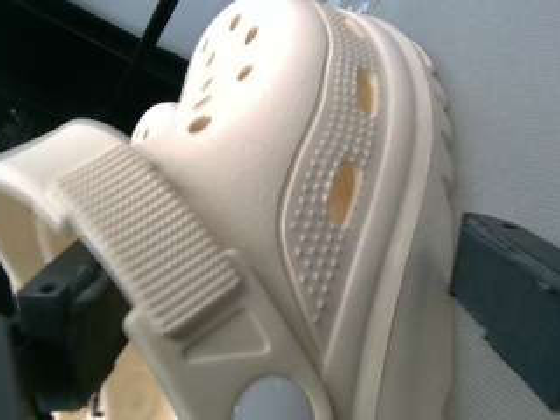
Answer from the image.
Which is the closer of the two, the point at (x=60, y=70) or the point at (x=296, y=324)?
The point at (x=296, y=324)
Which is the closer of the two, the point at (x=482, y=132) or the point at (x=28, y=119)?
The point at (x=482, y=132)
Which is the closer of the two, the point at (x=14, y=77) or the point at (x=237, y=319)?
The point at (x=237, y=319)
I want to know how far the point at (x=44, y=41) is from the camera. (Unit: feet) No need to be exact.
Around 4 feet
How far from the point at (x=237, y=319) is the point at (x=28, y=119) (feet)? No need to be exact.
Around 5 feet
